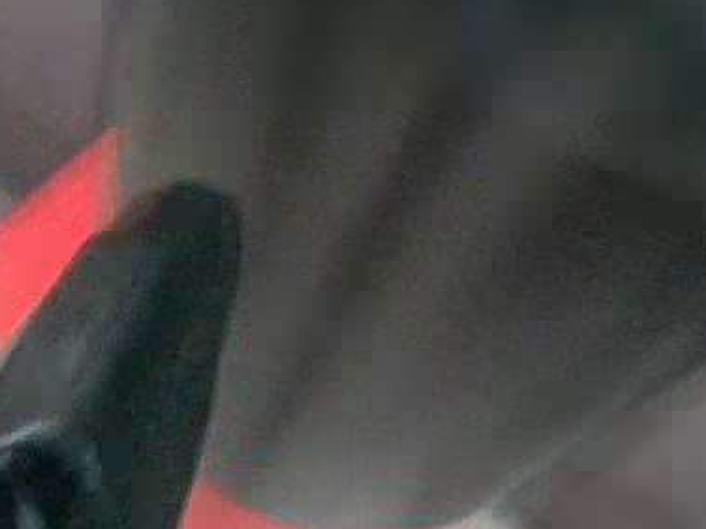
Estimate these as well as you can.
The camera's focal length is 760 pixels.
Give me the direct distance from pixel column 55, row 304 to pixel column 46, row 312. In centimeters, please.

0.1

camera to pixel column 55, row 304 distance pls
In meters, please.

0.068

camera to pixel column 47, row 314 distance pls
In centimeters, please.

6.7

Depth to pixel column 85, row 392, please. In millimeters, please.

61

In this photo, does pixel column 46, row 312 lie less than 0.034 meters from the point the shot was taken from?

No

